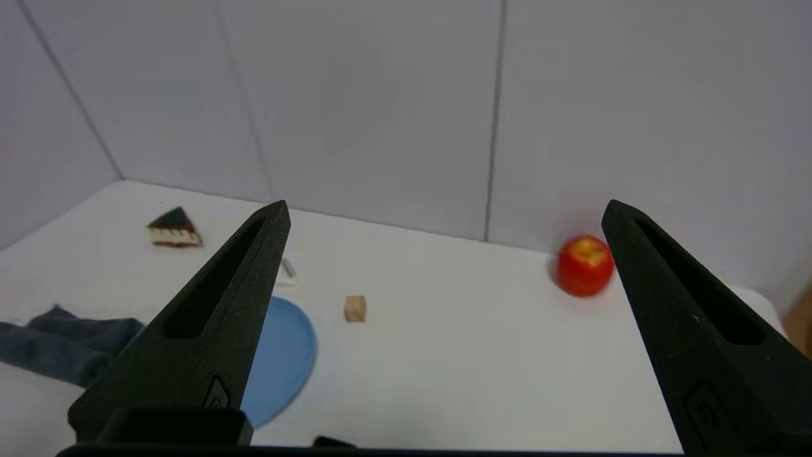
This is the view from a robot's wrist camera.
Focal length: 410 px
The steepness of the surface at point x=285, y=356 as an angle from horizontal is 8 deg.
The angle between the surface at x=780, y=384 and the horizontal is 8 deg.
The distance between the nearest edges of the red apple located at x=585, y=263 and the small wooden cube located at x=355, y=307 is 27 centimetres.
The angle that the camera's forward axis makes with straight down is 52 deg.
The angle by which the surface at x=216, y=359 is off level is 88 deg.
